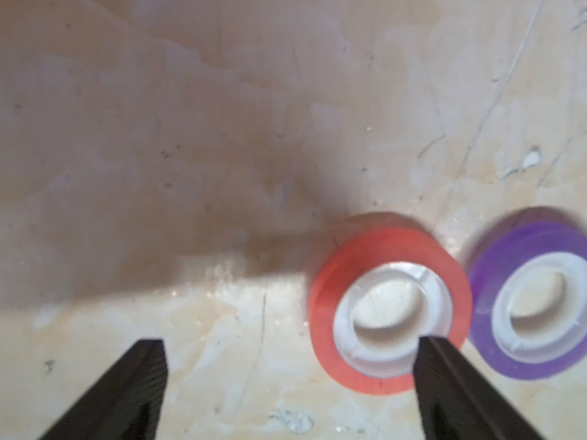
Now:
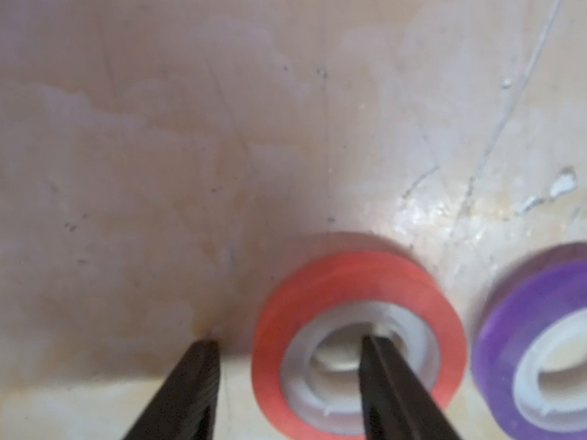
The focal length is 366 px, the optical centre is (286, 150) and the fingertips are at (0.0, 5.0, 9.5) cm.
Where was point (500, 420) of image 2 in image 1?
[481, 349]
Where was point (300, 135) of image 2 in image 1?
[349, 100]
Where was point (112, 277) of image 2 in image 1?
[189, 200]
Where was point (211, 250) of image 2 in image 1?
[270, 184]
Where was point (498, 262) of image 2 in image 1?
[483, 217]
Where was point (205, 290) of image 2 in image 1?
[260, 219]
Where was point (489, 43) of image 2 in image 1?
[485, 47]
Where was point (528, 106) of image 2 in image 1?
[509, 96]
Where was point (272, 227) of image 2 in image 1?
[319, 170]
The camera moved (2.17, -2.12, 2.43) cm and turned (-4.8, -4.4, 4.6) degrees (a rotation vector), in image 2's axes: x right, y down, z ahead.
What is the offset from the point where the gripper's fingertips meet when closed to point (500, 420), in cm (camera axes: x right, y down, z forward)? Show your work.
Same point in image 1: (481, 349)
Lens distortion: small
With the camera's turn undone = (481, 349) rotated by (4.8, 4.4, -4.6) degrees = (524, 302)
Disparity in y = 302 - 420 = -118 px
Pixels from centre = 302 - 150 = 152 px
Depth = (focal length · move down - pixels from centre · move ahead) / disparity = (366 · (-2.12) - 152 · 2.43) / (-118) = (-775.92 - 369.36) / (-118) = -1145.28 / (-118) = 9.7 cm
Right of the camera ≈ 5.6 cm
Down from the camera ≈ 6.7 cm
From the fingertips = (right, down, depth) - fingertips = (5.6, 6.7, 9.7) - (0.0, 5.0, 9.5) = (5.6, 1.7, 0.2) cm
Between the fingers? no
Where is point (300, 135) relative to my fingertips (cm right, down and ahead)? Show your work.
Same point in image 1: (349, 100)
Lens distortion: small
With the camera's turn undone = (349, 100) rotated by (4.8, 4.4, -4.6) degrees = (374, 61)
Disparity in x = 374 - 300 = 74 px
Pixels from centre = 374 - 286 = 88 px
Depth = (focal length · move right - pixels from centre · move ahead) / disparity = (366 · 2.17 - 88 · 2.43) / 74 = (794.22 - 213.84) / 74 = 580.38 / 74 = 7.8 cm
Right of the camera = (x - centre x) · depth / focal length = (300 - 286) · 7.8 / 366 = 0.3 cm
Down from the camera = (y - centre y) · depth / focal length = (135 - 150) · 7.8 / 366 = -0.3 cm
From the fingertips = (right, down, depth) - fingertips = (0.3, -0.3, 7.8) - (0.0, 5.0, 9.5) = (0.3, -5.3, -1.7) cm
Between the fingers? no
